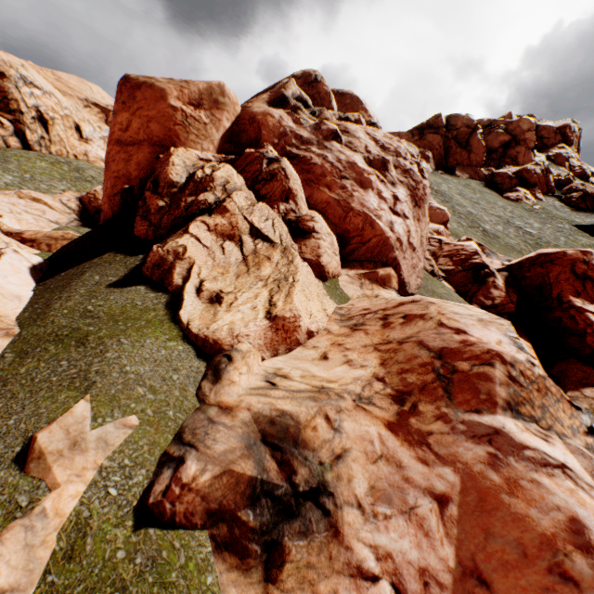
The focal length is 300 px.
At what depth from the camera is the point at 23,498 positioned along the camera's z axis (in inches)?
108

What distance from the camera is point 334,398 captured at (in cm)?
448

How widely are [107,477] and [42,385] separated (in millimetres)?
1614

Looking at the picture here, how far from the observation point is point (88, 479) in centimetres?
296

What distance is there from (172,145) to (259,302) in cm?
664

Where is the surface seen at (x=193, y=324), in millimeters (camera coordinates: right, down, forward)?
(-1745, 462, 5008)

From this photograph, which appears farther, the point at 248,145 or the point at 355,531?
the point at 248,145

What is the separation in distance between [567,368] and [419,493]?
11.8 m

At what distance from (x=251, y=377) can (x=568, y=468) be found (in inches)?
165

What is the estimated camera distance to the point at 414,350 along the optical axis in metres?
5.16

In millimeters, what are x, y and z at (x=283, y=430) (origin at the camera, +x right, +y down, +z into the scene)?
(-178, 1762, 3930)

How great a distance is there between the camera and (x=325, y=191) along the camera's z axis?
10156 mm

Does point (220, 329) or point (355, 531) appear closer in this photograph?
point (355, 531)

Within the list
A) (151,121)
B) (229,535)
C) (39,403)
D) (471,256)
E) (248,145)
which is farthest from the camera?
(471,256)

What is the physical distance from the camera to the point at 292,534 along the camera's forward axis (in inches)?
129

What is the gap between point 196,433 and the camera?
11.7 ft

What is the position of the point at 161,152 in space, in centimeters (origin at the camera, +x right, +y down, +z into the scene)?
(-417, -446, 917)

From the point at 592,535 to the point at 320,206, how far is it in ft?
30.6

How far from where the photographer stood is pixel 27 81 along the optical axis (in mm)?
46000

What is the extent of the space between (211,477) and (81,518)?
116 centimetres

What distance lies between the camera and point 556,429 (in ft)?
13.2

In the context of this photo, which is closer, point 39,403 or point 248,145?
point 39,403

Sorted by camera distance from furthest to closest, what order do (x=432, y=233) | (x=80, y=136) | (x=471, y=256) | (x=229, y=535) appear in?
(x=80, y=136) > (x=432, y=233) > (x=471, y=256) > (x=229, y=535)
